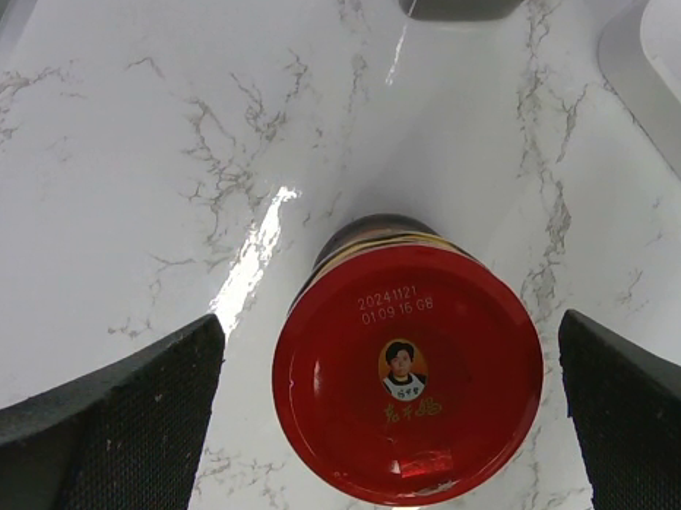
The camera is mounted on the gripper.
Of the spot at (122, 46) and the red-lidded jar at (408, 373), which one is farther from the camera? The spot at (122, 46) is further away.
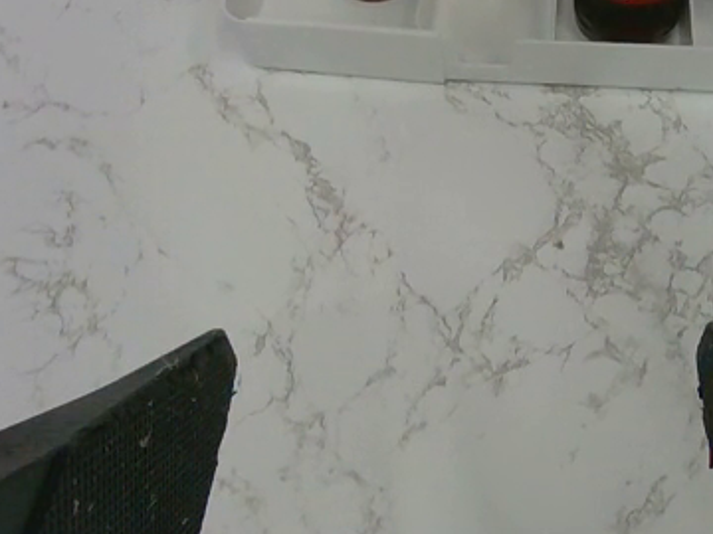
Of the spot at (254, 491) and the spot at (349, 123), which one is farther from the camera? The spot at (349, 123) is further away.
